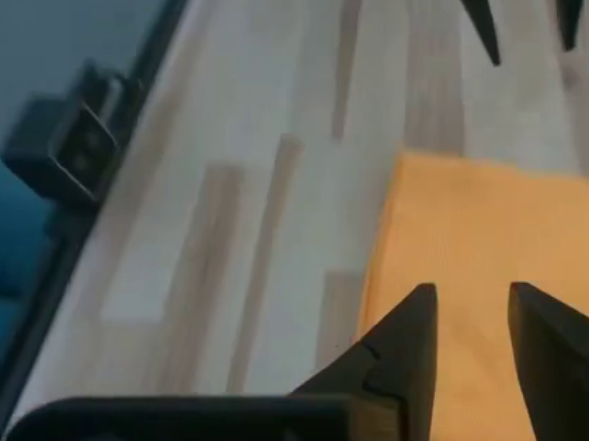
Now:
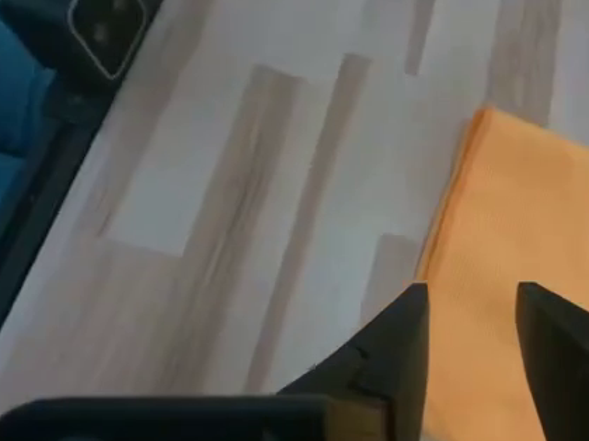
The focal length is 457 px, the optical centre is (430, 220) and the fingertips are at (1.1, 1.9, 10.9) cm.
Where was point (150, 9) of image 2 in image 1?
[121, 140]
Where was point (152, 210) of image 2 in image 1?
[134, 290]
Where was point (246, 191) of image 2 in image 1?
[208, 261]
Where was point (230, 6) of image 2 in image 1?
[186, 125]
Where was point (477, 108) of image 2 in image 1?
[398, 157]
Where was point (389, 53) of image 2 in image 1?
[316, 129]
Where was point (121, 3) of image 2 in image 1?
[95, 141]
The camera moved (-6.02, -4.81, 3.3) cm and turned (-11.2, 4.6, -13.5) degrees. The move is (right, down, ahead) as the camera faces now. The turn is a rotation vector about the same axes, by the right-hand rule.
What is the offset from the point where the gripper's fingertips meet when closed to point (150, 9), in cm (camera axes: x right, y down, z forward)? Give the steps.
Same point in image 1: (121, 140)
Lens distortion: small
Without the rotation = (121, 140) rotated by (11.2, -4.6, 13.5) degrees = (81, -51)
Disparity in x = 81 - 150 = -69 px
Pixels from centre = 81 - 430 = -349 px
Depth = (focal length * move right - pixels from centre * move ahead) / disparity = (457 * (-6.02) - (-349) * 3.3) / (-69) = (-2751.14 - (-1151.7)) / (-69) = -1599.44 / (-69) = 23.2 cm
Right of the camera ~ -14.4 cm
Down from the camera ~ -10.9 cm
Offset = (right, down, depth) - fingertips = (-14.4, -10.9, 23.2) - (1.1, 1.9, 10.9) = (-15.5, -12.8, 12.3) cm
Between the fingers? no
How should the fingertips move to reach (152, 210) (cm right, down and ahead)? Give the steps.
Same point in image 1: (134, 290)
Lens distortion: small
Without the rotation = (134, 290) rotated by (11.2, -4.6, 13.5) degrees = (80, 122)
Disparity in y = 122 - 210 = -88 px
Pixels from centre = 122 - 220 = -98 px
Depth = (focal length * move down - pixels from centre * move ahead) / disparity = (457 * (-4.81) - (-98) * 3.3) / (-88) = (-2198.17 - (-323.4)) / (-88) = -1874.77 / (-88) = 21.3 cm
Right of the camera ~ -13.1 cm
Down from the camera ~ -0.5 cm
Offset = (right, down, depth) - fingertips = (-13.1, -0.5, 21.3) - (1.1, 1.9, 10.9) = (-14.2, -2.4, 10.4) cm
Between the fingers? no
